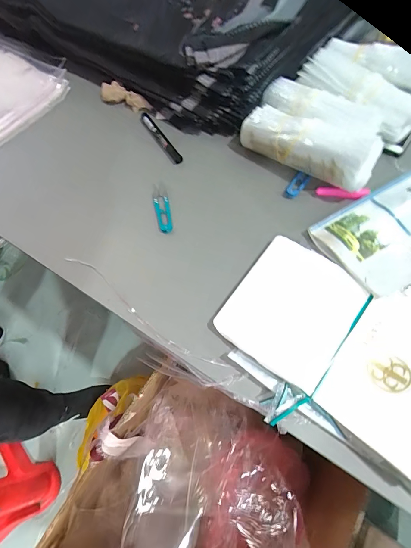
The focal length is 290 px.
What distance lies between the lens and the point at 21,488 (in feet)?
2.637

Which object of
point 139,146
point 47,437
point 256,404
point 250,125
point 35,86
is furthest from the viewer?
point 47,437

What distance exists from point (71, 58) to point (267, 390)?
73.5 cm

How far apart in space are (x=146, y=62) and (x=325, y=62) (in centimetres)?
31.7

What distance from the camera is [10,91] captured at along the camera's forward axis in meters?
0.735

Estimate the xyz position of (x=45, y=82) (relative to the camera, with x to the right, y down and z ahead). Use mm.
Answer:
(-366, -437, 661)

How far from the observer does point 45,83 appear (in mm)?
664

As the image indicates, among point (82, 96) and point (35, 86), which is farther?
point (35, 86)

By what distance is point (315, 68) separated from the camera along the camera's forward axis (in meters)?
0.497

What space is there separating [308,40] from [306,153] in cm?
34.5

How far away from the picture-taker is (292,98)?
490 mm

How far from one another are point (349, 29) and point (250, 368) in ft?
2.854

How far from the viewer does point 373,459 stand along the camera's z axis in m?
0.319

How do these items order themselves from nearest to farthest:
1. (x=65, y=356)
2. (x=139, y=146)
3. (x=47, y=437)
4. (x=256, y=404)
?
1. (x=256, y=404)
2. (x=139, y=146)
3. (x=47, y=437)
4. (x=65, y=356)

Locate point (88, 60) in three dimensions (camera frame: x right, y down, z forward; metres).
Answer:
(-0.240, -0.435, 0.592)

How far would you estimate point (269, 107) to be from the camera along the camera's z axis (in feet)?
1.562

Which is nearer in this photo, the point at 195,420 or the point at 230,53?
the point at 230,53

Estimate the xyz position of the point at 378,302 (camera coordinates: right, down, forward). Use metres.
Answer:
(0.224, 0.037, 0.377)

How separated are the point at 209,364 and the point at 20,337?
1.037 m

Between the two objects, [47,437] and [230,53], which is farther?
[47,437]

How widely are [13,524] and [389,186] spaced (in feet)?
3.933

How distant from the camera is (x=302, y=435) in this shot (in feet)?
1.122

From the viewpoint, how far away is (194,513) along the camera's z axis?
431 millimetres
